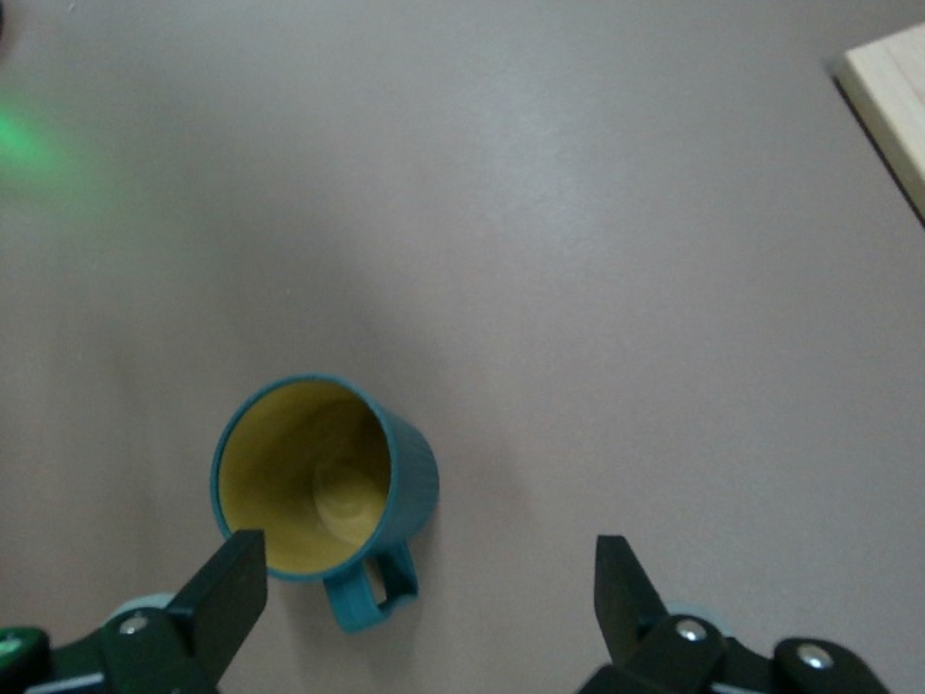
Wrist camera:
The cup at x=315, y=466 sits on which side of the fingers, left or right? My answer: left.
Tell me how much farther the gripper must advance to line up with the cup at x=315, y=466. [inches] I'd say 6.3 inches.
